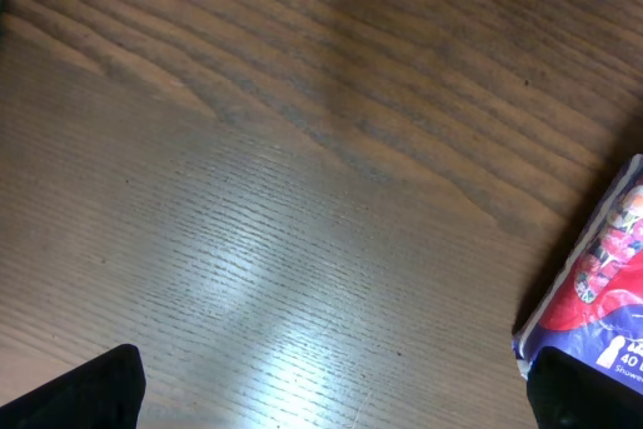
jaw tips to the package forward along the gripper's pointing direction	2.7 inches.
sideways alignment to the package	5.1 inches right.
